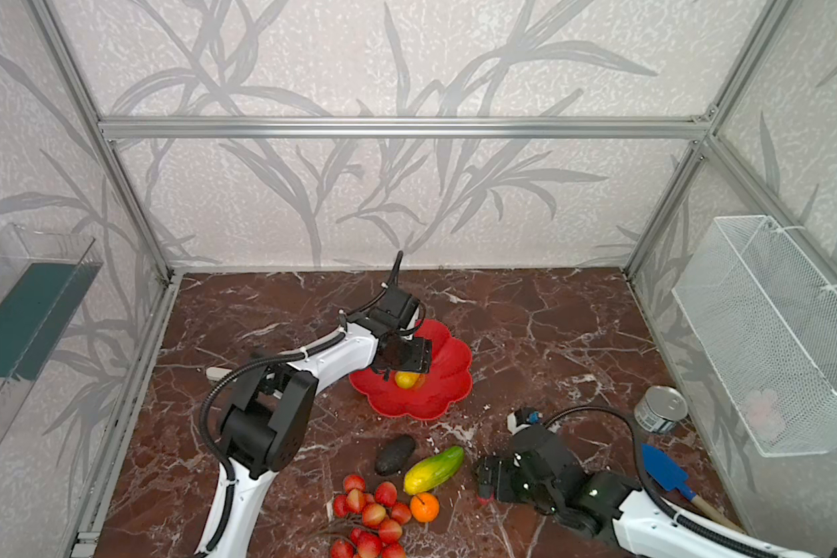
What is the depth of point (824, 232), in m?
0.757
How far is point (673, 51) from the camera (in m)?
0.880
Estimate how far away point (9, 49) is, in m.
0.755
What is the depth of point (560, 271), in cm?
125.4
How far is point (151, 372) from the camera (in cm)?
105.8
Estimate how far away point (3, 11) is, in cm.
74.5
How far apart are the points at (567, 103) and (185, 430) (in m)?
0.983
